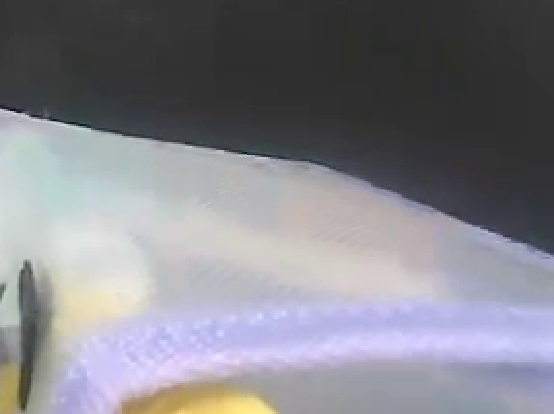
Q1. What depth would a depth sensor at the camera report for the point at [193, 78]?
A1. 28.9 centimetres

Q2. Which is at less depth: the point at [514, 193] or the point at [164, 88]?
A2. the point at [164, 88]

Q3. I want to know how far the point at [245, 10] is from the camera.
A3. 29.5 centimetres

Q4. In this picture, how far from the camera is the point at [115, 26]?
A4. 28.2 centimetres

